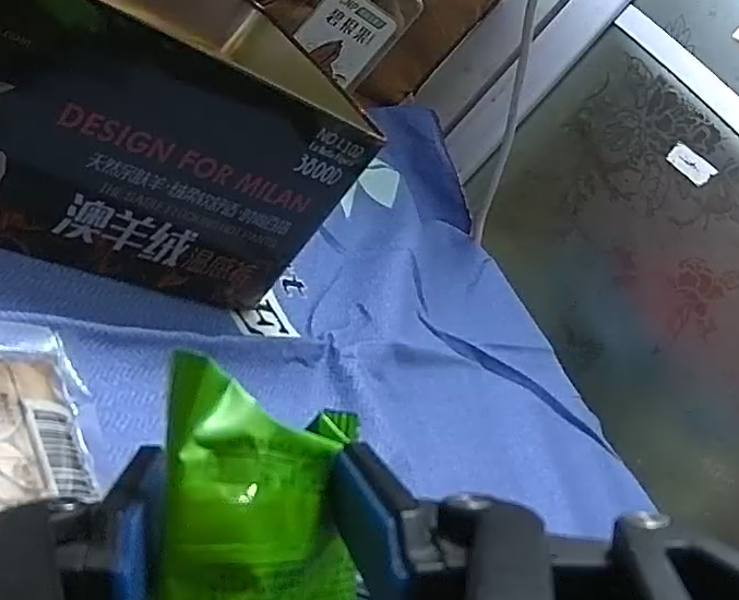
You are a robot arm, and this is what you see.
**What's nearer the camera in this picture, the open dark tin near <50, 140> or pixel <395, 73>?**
the open dark tin near <50, 140>

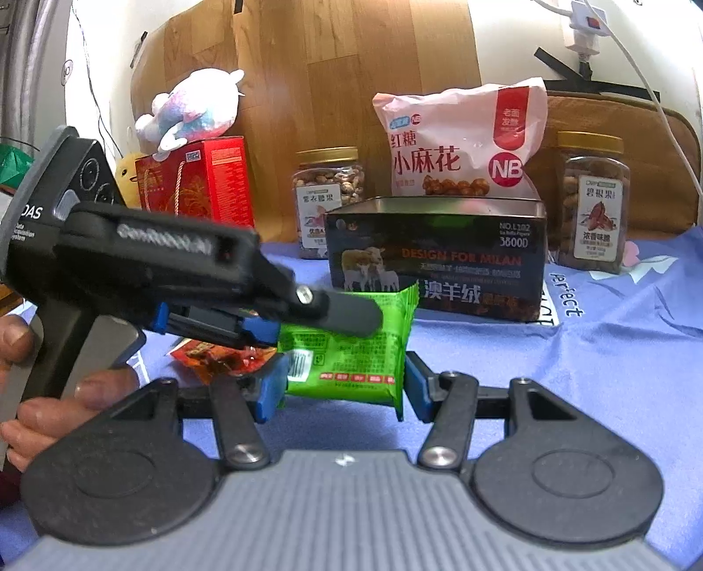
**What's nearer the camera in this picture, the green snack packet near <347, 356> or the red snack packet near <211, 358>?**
the green snack packet

